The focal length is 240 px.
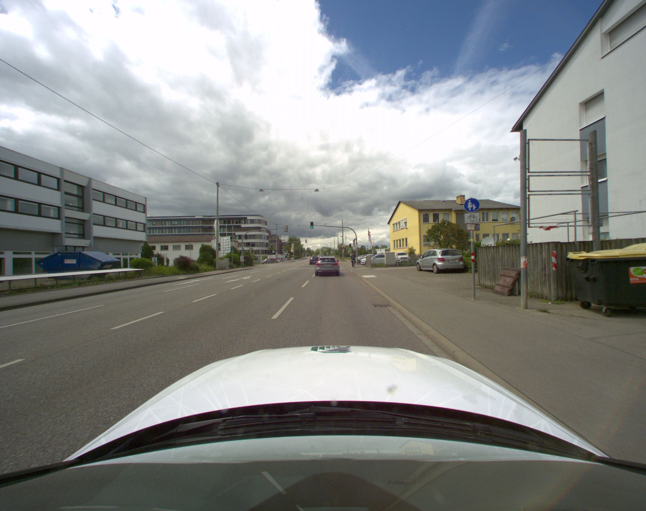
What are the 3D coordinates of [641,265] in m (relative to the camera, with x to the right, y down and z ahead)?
(6.18, 0.21, 4.76)

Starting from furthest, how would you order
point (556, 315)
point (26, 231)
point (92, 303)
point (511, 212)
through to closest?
point (511, 212) > point (26, 231) > point (92, 303) > point (556, 315)

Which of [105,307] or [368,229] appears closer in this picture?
[105,307]

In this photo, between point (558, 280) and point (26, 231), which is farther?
point (26, 231)

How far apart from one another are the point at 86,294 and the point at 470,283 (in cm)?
1755

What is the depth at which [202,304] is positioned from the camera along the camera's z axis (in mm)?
8026

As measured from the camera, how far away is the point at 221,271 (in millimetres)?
27735

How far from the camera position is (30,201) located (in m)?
26.8

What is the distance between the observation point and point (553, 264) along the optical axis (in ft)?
20.7

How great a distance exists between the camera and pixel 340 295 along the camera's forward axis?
9.39 metres

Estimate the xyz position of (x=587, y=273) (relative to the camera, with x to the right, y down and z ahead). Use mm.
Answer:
(5677, 412, 5280)

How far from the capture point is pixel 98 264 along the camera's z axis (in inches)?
694

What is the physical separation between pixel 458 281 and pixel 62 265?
84.7 ft

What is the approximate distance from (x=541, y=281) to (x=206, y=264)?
95.6 feet

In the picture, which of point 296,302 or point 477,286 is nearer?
point 296,302

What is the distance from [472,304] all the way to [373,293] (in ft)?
12.8

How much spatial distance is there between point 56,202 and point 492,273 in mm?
44957

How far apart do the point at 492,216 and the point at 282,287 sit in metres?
37.3

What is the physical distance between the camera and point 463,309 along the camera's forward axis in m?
6.05

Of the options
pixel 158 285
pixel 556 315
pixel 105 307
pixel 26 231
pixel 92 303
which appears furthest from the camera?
pixel 26 231

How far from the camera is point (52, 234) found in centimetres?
3001

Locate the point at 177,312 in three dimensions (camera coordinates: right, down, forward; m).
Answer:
(-4.26, 1.62, 6.86)

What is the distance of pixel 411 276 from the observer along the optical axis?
1493 centimetres
